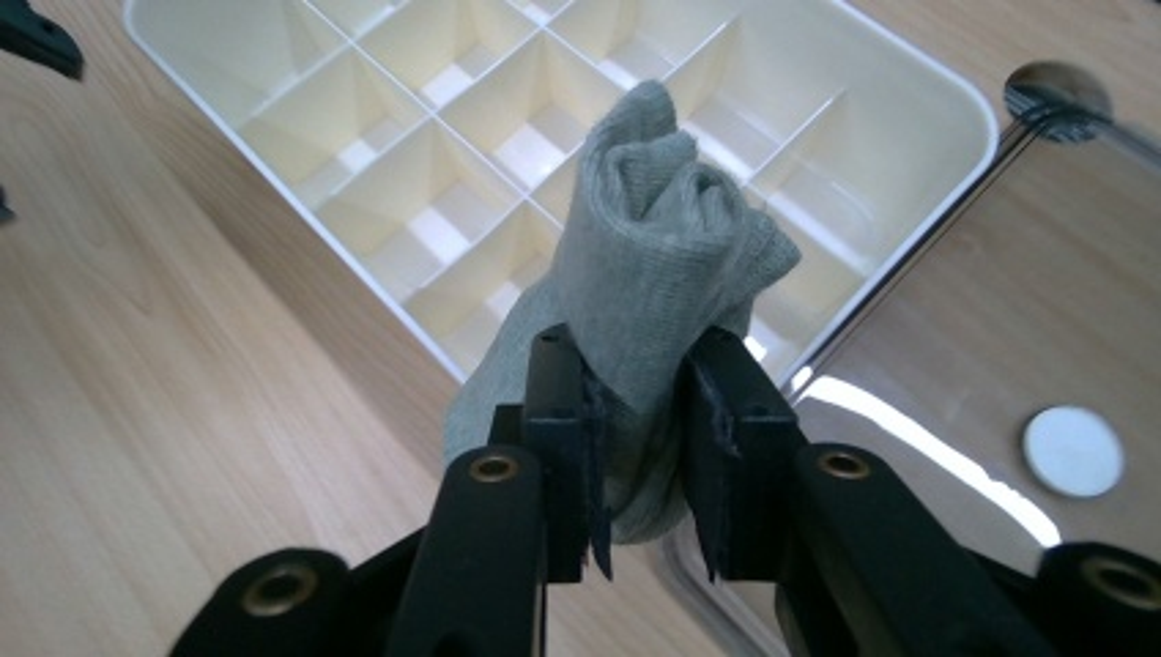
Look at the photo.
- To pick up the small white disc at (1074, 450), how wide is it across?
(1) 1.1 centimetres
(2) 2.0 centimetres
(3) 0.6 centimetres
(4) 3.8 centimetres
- 4
